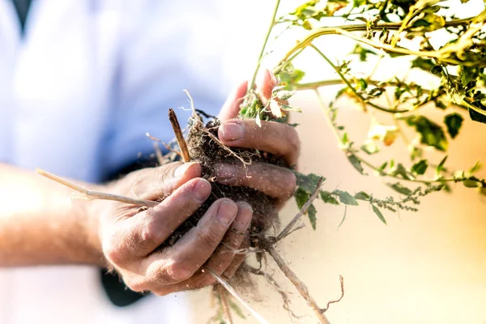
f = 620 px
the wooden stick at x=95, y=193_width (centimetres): 0.5
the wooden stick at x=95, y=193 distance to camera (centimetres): 44.3
